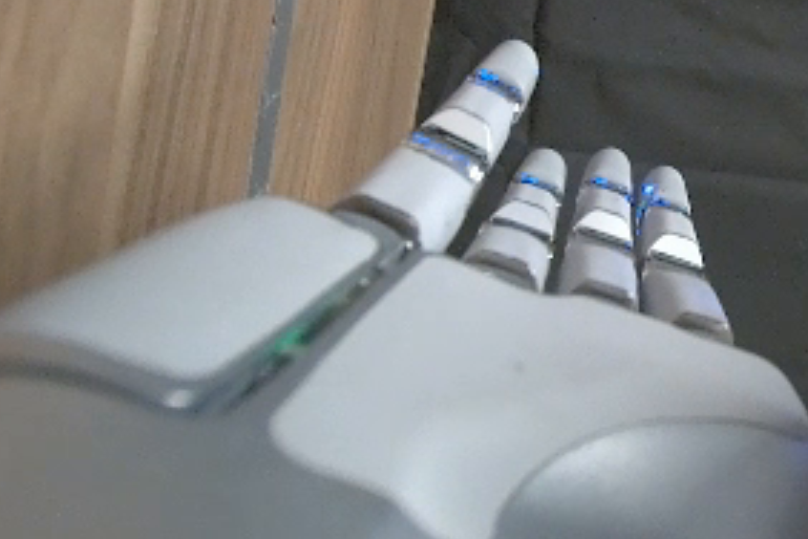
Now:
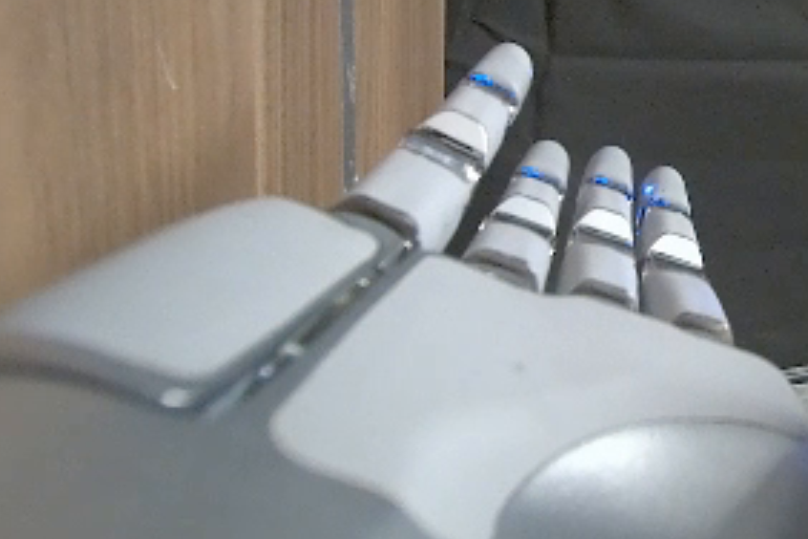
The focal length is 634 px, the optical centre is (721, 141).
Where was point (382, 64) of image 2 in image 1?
[314, 173]
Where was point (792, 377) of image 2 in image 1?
hidden
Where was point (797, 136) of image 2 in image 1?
[776, 256]
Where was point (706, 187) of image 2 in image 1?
hidden
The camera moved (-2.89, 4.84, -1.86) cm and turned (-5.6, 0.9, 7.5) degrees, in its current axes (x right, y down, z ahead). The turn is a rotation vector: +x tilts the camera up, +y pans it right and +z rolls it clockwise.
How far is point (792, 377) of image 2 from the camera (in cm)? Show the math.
In image 1: hidden, so can't triangulate
Depth: about 82.2 cm
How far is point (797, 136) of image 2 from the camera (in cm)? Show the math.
In image 1: (776, 256)
Lens distortion: small, but non-square pixels can throw off triangulation
Depth: about 76.4 cm
